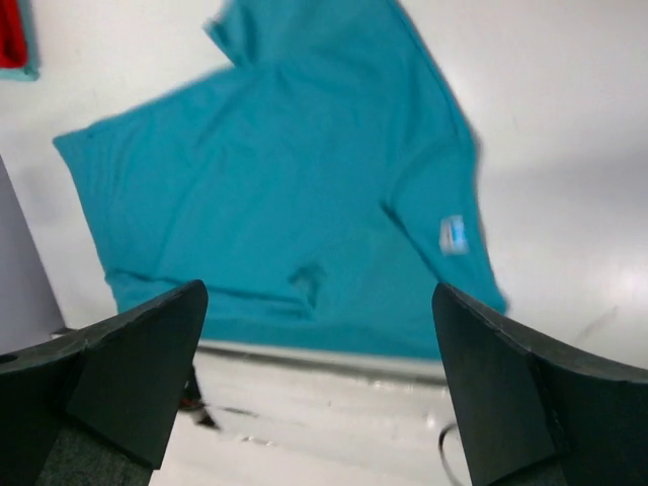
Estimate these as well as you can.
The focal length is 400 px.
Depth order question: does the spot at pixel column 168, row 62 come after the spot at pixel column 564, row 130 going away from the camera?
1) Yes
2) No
1) Yes
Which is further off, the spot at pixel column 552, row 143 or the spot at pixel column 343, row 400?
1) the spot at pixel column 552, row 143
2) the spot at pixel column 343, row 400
2) the spot at pixel column 343, row 400
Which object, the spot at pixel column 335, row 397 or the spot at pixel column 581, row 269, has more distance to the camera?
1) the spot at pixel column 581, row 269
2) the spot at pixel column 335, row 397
2) the spot at pixel column 335, row 397
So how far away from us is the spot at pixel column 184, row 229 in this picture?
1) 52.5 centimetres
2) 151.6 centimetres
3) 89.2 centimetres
1) 52.5 centimetres
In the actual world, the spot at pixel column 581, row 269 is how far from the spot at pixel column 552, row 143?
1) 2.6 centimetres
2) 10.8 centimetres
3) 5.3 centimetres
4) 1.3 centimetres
2) 10.8 centimetres
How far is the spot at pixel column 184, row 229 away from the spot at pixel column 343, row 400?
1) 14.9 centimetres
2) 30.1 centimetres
2) 30.1 centimetres
